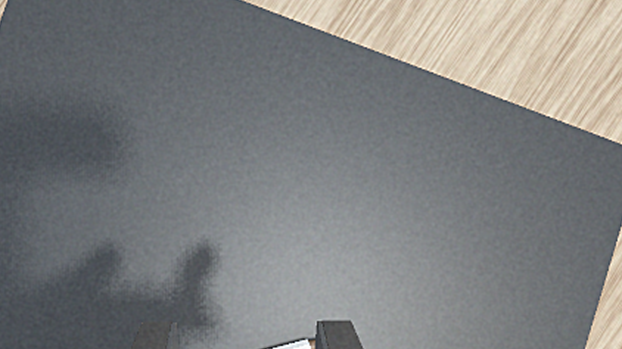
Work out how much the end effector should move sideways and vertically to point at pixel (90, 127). I'd say 9.0 centimetres to the left and 1.7 centimetres up.
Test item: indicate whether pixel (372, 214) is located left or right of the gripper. I'd say right.
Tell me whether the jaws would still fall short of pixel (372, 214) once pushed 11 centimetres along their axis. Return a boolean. true
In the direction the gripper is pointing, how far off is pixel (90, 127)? About 16.6 centimetres.
